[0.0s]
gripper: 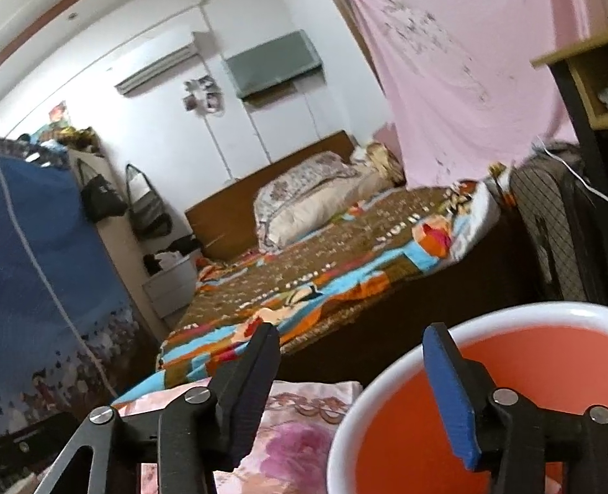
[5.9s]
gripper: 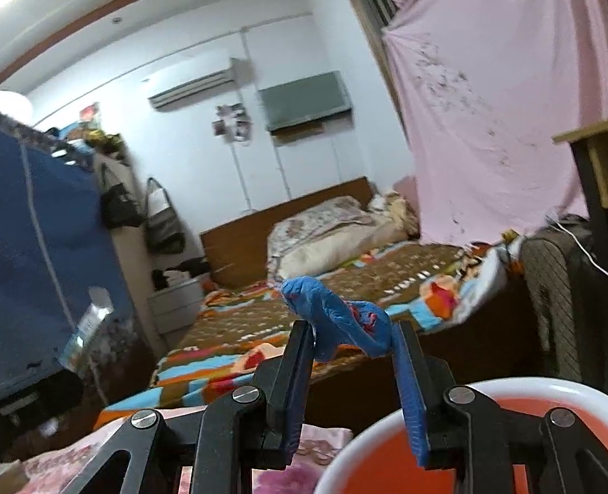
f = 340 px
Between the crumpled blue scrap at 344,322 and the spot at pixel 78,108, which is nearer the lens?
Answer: crumpled blue scrap at 344,322
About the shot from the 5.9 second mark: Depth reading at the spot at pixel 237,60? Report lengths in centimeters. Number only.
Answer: 267.0
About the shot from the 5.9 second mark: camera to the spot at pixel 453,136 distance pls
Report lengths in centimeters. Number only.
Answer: 139.0
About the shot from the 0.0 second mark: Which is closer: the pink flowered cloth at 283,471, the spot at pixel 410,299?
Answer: pink flowered cloth at 283,471
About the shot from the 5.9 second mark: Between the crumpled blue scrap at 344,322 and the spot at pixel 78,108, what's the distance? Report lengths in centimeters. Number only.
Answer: 357.6
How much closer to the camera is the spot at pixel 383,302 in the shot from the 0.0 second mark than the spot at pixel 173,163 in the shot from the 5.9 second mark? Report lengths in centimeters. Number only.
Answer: 197.6
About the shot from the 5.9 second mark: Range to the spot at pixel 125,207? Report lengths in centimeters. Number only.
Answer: 196.3
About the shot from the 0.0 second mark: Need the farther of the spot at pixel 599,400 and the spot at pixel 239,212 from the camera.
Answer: spot at pixel 239,212
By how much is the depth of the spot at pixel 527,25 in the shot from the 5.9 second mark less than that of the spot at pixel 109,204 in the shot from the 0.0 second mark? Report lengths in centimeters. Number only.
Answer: 118.6
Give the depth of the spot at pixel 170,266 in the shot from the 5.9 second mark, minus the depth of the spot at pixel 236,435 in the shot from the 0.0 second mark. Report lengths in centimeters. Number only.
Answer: 255.7
